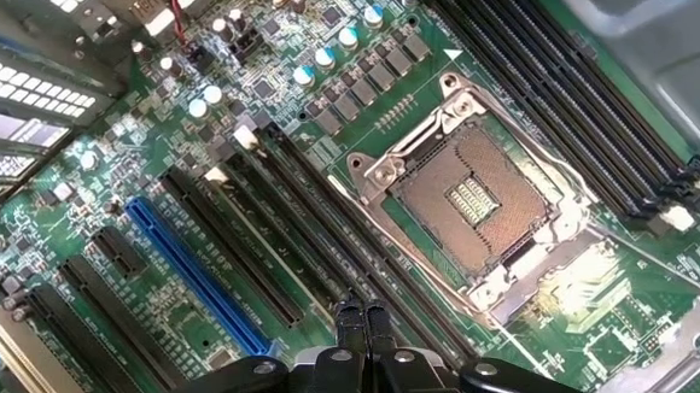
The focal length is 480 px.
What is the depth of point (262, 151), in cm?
20.9
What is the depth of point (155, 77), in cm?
22.2
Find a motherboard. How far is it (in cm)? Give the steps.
Position in the image: (377, 123)
Opposite edges: (32, 178), (684, 142)
Span in the image = sqrt((684 - 32)^2 + (178 - 142)^2) = 653 px
Real span: about 30.0 cm
Depth = focal length * real span / span in the image = 480 * 30.0 / 653 = 22.1 cm
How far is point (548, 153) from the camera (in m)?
0.210
